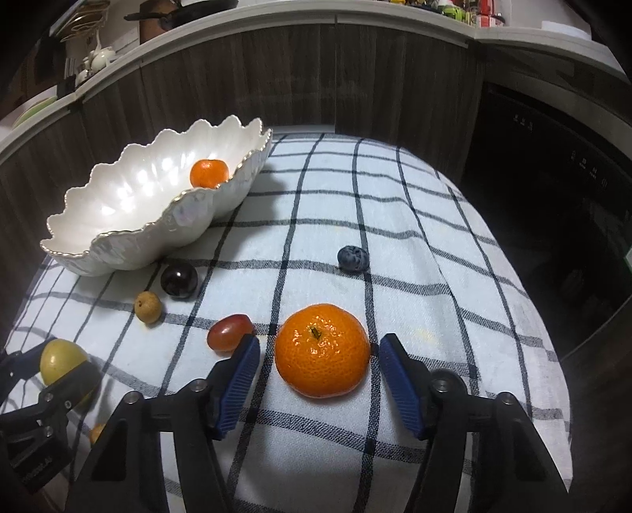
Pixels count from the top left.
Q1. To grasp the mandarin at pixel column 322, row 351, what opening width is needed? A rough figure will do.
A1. About 4 cm across.

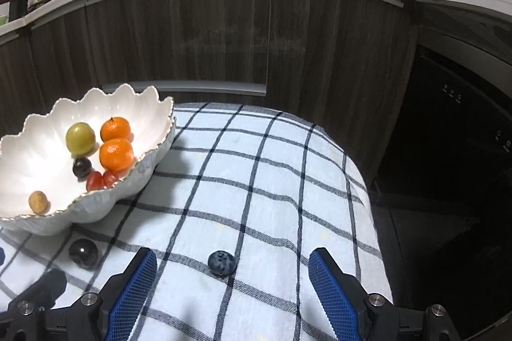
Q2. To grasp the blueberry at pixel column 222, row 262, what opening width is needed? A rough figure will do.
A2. About 2 cm across.

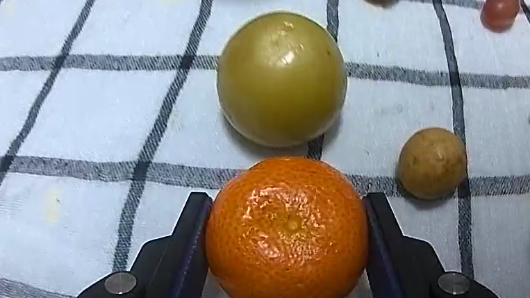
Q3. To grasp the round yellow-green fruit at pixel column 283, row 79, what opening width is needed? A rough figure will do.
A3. About 5 cm across.

